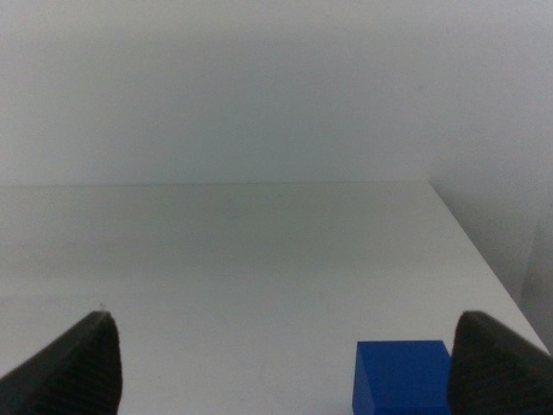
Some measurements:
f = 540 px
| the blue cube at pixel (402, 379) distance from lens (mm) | 284 |
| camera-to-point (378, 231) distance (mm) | 560 |
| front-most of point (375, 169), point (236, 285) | point (236, 285) |
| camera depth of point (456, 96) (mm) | 628 |
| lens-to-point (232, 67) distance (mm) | 598 |
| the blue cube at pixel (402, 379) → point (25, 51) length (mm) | 514 |
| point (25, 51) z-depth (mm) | 577 |
